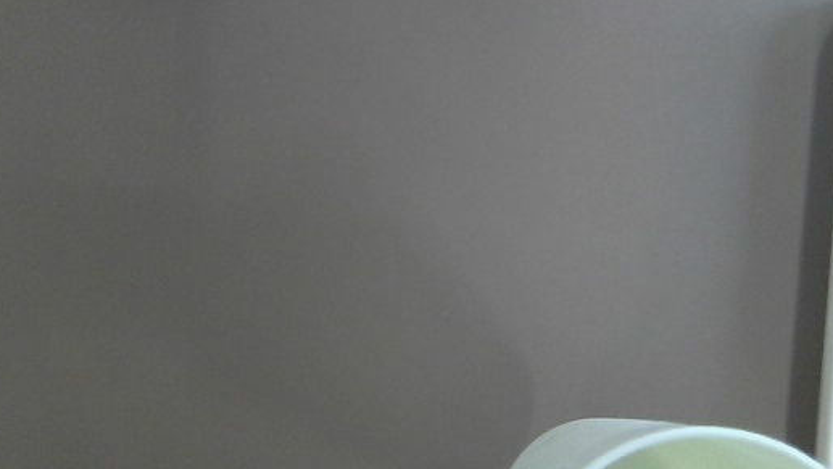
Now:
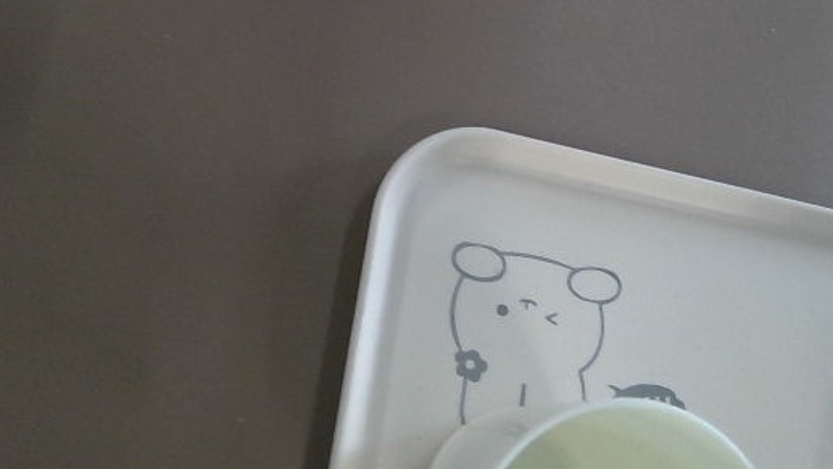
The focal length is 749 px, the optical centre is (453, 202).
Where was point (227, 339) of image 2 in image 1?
[745, 144]
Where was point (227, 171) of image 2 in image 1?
[732, 11]
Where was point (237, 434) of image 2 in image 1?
[759, 217]
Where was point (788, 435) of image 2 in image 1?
out of view
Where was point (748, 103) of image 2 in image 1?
out of view
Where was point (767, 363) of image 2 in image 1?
out of view
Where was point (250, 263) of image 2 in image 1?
[755, 85]
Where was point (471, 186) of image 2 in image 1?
out of view
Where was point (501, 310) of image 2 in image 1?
out of view
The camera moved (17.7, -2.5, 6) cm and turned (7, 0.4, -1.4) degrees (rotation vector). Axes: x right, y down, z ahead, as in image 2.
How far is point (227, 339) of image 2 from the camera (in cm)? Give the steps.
Same point in image 1: (745, 144)
Lens distortion: small
With the camera's turn undone = (745, 144) rotated by (-7, -0.4, 1.4) degrees = (739, 243)
Disparity in x = 739 - 227 = 512 px
Pixels from centre = 739 - 453 = 286 px
Depth = (focal length * move right - pixels from centre * move ahead) / disparity = (749 * 17.7 - 286 * 6) / 512 = (13257.3 - 1716) / 512 = 11541.3 / 512 = 22.5 cm
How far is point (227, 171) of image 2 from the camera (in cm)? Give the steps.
Same point in image 1: (732, 11)
Lens distortion: small
With the camera's turn undone = (732, 11) rotated by (-7, -0.4, 1.4) degrees = (723, 113)
Disparity in x = 723 - 227 = 496 px
Pixels from centre = 723 - 453 = 270 px
Depth = (focal length * move right - pixels from centre * move ahead) / disparity = (749 * 17.7 - 270 * 6) / 496 = (13257.3 - 1620) / 496 = 11637.3 / 496 = 23.5 cm
